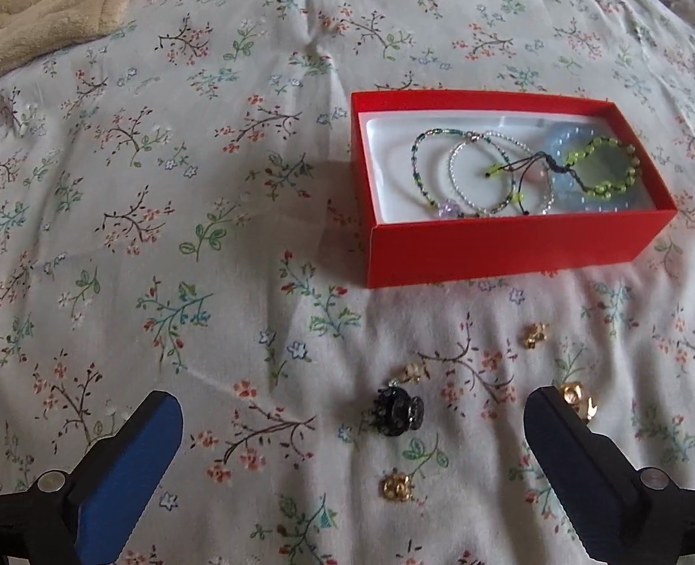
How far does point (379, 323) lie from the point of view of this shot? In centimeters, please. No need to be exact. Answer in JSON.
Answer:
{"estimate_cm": 21}
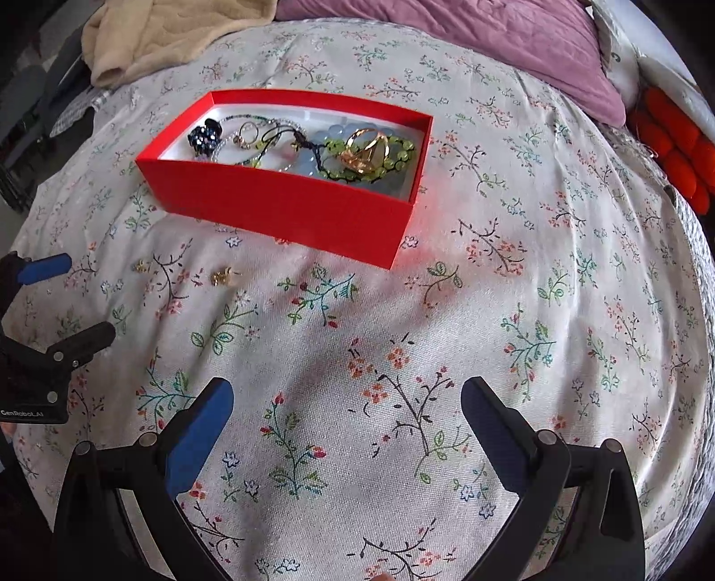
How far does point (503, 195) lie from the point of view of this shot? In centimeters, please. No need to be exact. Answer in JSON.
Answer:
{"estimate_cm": 19}
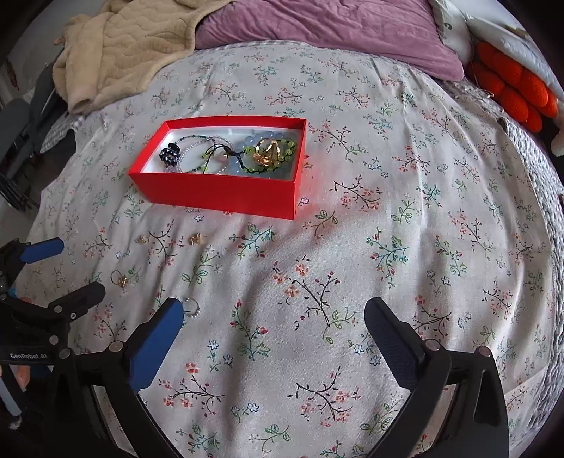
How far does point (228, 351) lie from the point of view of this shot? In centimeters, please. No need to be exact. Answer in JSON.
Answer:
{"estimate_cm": 16}
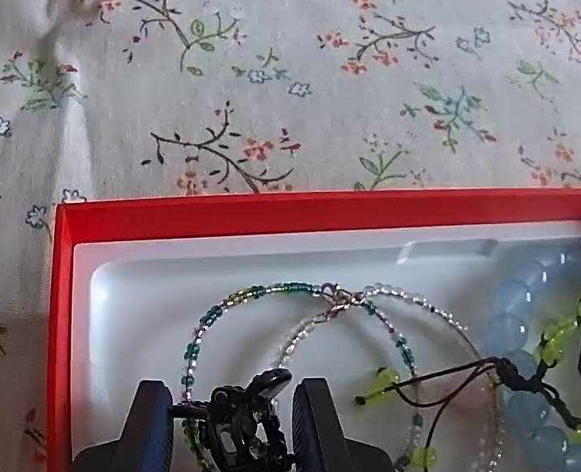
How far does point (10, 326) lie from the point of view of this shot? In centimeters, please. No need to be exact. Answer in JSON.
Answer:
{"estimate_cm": 16}
